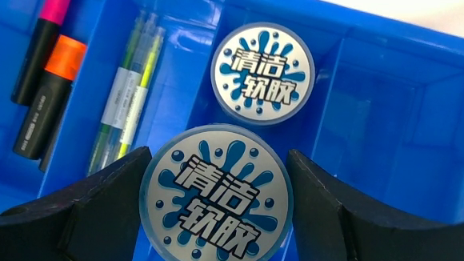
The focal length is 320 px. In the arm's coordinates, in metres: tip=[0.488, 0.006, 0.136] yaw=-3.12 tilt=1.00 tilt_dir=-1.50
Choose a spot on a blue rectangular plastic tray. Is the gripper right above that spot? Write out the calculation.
Blue rectangular plastic tray: at (386, 120)
Spot straight below the gripper: (217, 156)
Offset right in the image ≈ 0.126 m
Offset up in the image ≈ 0.030 m
Image right, in the arm's axes = (cos(yaw), sin(yaw)) = (cos(-3.12), sin(-3.12)) = (-1.000, -0.022)
Image up, in the arm's axes = (-sin(yaw), cos(yaw)) = (0.022, -1.000)
Move = offset right · image right + offset up · image up = 0.126 · (-1.000, -0.022) + 0.030 · (0.022, -1.000) = (-0.125, -0.033) m
New position = tip + move = (0.488, 0.006) + (-0.125, -0.033) = (0.363, -0.027) m
Distance to move = √((-0.125)² + (-0.033)²) = 0.129 m
Lined up (within 0.02 m)? 0.129 ≥ 0.02, so no
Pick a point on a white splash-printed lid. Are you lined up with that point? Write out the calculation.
White splash-printed lid: at (262, 64)
Spot straight below the gripper: (217, 156)
Offset right in the image ≈ 0.023 m
Offset up in the image ≈ 0.057 m
Image right, in the arm's axes = (cos(yaw), sin(yaw)) = (cos(-3.12), sin(-3.12)) = (-1.000, -0.022)
Image up, in the arm's axes = (-sin(yaw), cos(yaw)) = (0.022, -1.000)
Move = offset right · image right + offset up · image up = 0.023 · (-1.000, -0.022) + 0.057 · (0.022, -1.000) = (-0.022, -0.058) m
New position = tip + move = (0.488, 0.006) + (-0.022, -0.058) = (0.466, -0.052) m
Distance to move = √((-0.022)² + (-0.058)²) = 0.062 m
Lined up (within 0.02 m)? 0.062 ≥ 0.02, so no
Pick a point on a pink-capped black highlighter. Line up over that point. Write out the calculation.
Pink-capped black highlighter: at (52, 14)
Spot straight below the gripper: (217, 156)
Offset right in the image ≈ -0.147 m
Offset up in the image ≈ 0.115 m
Image right, in the arm's axes = (cos(yaw), sin(yaw)) = (cos(-3.12), sin(-3.12)) = (-1.000, -0.022)
Image up, in the arm's axes = (-sin(yaw), cos(yaw)) = (0.022, -1.000)
Move = offset right · image right + offset up · image up = -0.147 · (-1.000, -0.022) + 0.115 · (0.022, -1.000) = (0.150, -0.112) m
New position = tip + move = (0.488, 0.006) + (0.150, -0.112) = (0.638, -0.106) m
Distance to move = √(0.150² + (-0.112)²) = 0.187 m
Lined up to begin with (within 0.02 m)? 0.187 ≥ 0.02, so no
